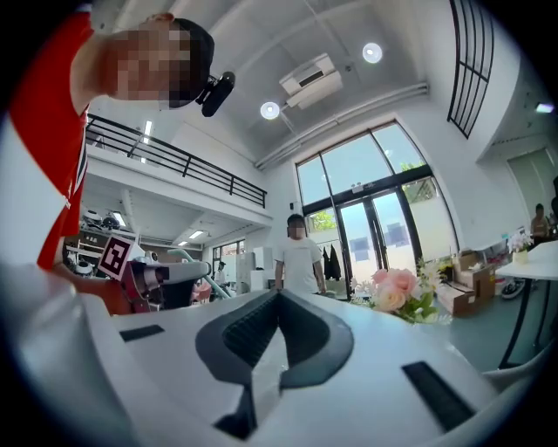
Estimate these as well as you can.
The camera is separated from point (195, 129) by three hundred ten centimetres.
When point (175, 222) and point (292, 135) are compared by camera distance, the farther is point (292, 135).
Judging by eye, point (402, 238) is two hundred twenty-three centimetres from the camera.
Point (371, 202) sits two hundred seventy-nine centimetres from the camera.
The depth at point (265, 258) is three hundred eighty centimetres.
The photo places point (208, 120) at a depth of three hundred thirty-three centimetres.
